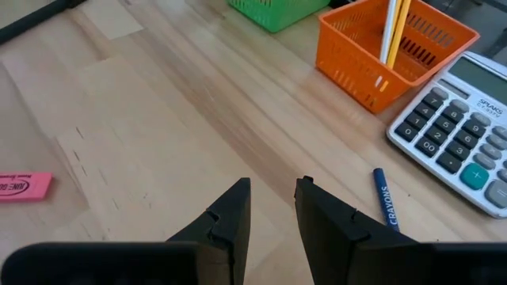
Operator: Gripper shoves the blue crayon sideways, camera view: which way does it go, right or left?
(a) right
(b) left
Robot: a
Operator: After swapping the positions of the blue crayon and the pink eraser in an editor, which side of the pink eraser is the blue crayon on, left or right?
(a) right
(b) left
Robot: b
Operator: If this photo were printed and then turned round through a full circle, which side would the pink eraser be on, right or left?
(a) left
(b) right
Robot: a
